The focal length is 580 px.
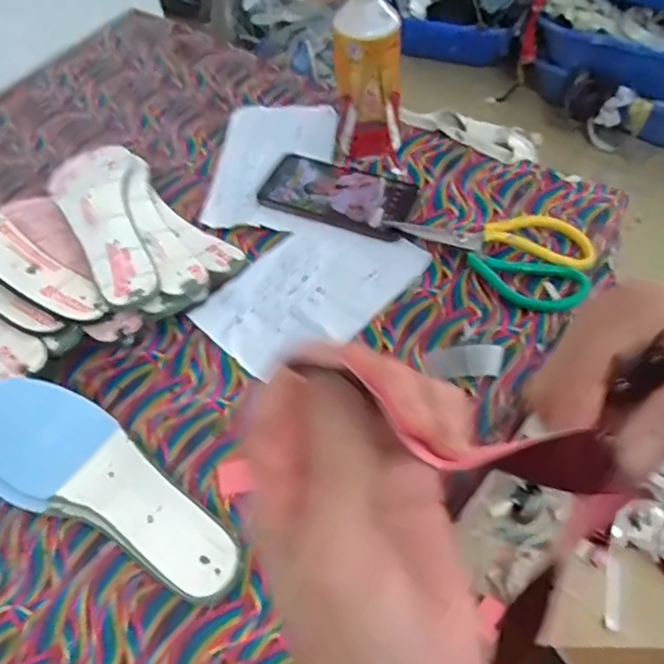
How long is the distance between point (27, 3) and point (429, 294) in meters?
0.737

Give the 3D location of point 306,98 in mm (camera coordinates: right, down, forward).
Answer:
(-32, -293, 727)

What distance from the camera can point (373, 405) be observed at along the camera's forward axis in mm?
176

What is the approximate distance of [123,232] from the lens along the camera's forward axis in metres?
0.525

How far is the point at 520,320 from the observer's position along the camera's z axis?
0.515m

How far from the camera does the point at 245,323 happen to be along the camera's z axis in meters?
0.527

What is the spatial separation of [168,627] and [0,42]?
81.8 centimetres

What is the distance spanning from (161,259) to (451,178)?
314mm

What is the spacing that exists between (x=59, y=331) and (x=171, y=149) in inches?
11.88

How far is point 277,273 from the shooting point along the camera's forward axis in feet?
1.842

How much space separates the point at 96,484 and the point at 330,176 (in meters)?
0.380

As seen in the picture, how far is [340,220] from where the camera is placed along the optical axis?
1.932ft

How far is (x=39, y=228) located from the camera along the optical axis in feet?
1.789

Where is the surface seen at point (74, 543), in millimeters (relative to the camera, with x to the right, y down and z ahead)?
(-189, 155, 426)

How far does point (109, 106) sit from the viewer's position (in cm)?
74.9

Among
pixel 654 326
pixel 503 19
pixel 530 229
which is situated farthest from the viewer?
pixel 503 19

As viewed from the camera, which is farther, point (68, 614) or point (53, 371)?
point (53, 371)

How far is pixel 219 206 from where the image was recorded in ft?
2.026

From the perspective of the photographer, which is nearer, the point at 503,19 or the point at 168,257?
the point at 168,257

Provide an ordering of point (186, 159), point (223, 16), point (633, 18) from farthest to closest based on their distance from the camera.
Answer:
1. point (223, 16)
2. point (633, 18)
3. point (186, 159)

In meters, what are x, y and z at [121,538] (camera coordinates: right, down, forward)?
(-0.149, 0.146, 0.409)

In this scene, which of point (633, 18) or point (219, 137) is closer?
point (219, 137)

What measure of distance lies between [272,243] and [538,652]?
0.425 metres
